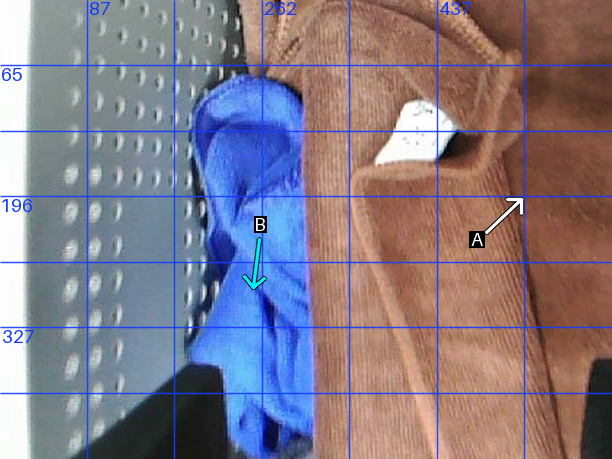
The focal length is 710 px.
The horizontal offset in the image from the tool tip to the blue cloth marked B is 5.0 cm left.
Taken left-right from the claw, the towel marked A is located 3.9 cm right.
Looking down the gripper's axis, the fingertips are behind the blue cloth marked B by 12.7 cm.
